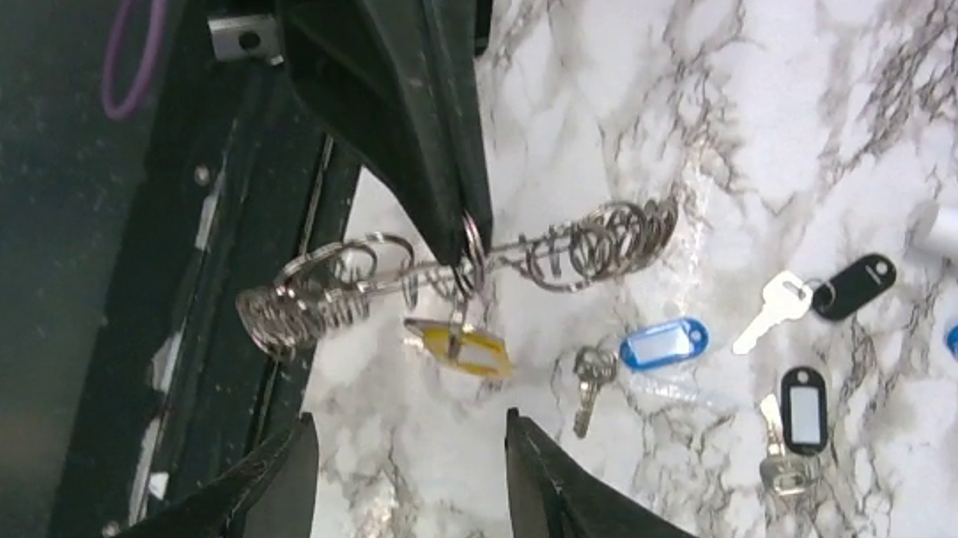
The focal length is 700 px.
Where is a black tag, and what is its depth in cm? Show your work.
Position in the image: (872, 275)
Edge pixels: (817, 312), (890, 262)
Size in pixels = √((890 − 817)² + (312 − 262)²) = 88 px
Actual size ≈ 4.8 cm
Depth = focal length × actual size / size in pixels = 700 × 4.8 / 88 = 38.2 cm
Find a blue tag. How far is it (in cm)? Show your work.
Position in the image: (672, 342)
Edge pixels: (620, 357), (707, 332)
Size in pixels = √((707 − 620)² + (357 − 332)²) = 91 px
Actual size ≈ 5.0 cm
Depth = focal length × actual size / size in pixels = 700 × 5.0 / 91 = 38.5 cm
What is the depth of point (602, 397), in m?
0.398
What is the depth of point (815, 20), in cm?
40.2
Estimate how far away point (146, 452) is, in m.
0.446
